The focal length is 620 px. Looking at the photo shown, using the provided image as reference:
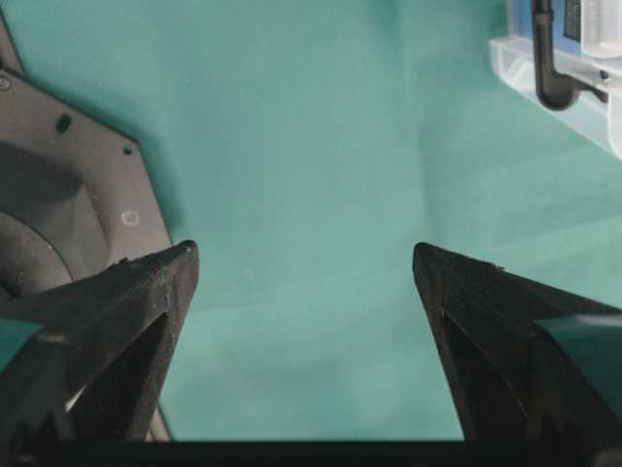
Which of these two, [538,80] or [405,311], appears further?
[405,311]

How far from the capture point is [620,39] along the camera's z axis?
0.243m

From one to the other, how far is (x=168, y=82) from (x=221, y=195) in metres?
0.085

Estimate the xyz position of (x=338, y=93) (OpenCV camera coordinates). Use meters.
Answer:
(0.025, -0.090, 0.411)

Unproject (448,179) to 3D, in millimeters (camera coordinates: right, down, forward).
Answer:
(107, -36, 449)

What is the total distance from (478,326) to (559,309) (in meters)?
0.016

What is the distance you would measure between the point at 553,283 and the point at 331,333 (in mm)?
184

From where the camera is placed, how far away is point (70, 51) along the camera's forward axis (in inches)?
14.99

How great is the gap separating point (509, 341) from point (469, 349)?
36 mm

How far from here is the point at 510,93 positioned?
16.77 inches

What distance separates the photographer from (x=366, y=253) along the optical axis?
467mm

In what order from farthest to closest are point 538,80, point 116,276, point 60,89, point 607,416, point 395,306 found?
point 395,306 → point 60,89 → point 538,80 → point 116,276 → point 607,416

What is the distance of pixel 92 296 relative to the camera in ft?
0.381

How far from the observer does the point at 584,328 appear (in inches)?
3.79

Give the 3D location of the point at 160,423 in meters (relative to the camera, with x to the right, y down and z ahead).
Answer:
(-0.115, 0.160, 0.508)

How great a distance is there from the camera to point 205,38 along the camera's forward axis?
0.386m

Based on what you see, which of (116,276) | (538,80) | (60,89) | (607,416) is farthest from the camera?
(60,89)

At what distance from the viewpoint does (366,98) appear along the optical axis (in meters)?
0.415

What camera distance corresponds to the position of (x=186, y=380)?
0.499 metres

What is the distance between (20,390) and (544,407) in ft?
0.253

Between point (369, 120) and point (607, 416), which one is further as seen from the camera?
point (369, 120)

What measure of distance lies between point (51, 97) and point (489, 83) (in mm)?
285

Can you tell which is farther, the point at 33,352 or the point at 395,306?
the point at 395,306
